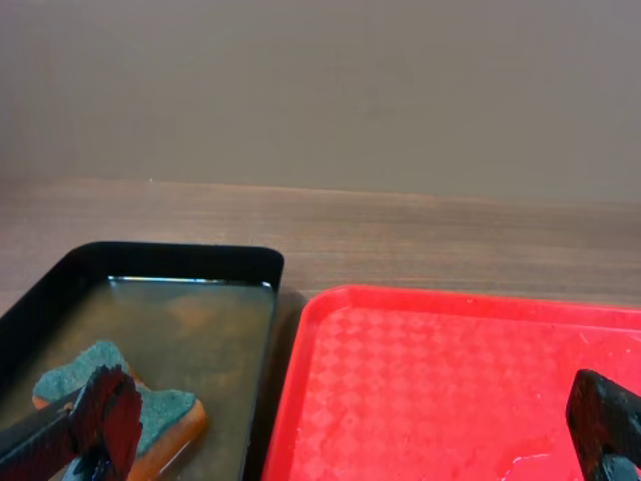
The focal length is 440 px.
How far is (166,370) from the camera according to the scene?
1.040 ft

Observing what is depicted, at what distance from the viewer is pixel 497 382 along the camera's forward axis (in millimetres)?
308

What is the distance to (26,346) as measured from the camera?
0.325 meters

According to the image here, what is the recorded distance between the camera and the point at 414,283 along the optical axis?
41.8 centimetres

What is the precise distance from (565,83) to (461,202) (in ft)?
0.631

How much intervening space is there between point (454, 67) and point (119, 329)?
45.7cm

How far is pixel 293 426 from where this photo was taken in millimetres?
274

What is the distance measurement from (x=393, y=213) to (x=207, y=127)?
0.268 meters

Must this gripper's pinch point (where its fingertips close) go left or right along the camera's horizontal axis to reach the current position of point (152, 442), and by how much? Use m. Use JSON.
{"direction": "left", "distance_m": 0.096}

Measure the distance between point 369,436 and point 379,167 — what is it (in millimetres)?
393

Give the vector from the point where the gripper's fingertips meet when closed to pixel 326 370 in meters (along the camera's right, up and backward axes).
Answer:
(-0.001, -0.062, -0.223)

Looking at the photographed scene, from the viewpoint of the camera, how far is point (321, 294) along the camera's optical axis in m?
0.373

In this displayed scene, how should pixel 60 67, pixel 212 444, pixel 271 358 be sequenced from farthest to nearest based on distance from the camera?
pixel 60 67 > pixel 271 358 > pixel 212 444

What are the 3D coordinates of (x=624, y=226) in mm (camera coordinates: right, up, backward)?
(391, 18, -527)

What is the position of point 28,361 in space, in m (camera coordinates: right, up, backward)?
(-0.209, -0.087, -0.324)

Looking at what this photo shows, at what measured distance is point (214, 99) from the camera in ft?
1.843

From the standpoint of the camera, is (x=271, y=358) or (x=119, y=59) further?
(x=119, y=59)

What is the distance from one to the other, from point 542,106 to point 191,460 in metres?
0.539

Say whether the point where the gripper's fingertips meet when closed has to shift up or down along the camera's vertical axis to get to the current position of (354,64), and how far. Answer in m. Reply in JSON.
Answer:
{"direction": "up", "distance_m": 0.248}

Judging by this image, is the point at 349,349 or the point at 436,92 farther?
the point at 436,92

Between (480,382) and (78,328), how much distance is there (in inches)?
12.33

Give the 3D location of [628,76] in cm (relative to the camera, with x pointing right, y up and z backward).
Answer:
(37.8, 20.1, -50.2)

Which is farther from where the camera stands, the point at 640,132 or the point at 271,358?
the point at 640,132

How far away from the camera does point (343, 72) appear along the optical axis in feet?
1.742

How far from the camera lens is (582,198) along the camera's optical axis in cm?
58.7

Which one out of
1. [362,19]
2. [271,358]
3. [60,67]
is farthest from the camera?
[60,67]

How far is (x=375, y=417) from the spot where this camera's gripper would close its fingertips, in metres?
0.209
